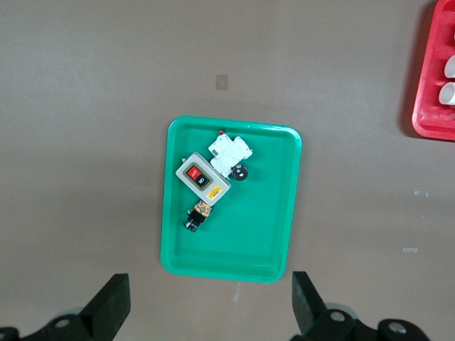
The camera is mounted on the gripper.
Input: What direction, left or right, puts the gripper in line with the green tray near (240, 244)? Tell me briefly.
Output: Looks like right.
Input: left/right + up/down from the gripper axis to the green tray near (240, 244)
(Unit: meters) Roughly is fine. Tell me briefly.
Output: It's 0.03 m to the right and 0.13 m down.
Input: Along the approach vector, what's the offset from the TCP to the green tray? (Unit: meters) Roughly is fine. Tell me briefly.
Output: About 0.42 m, forward only.
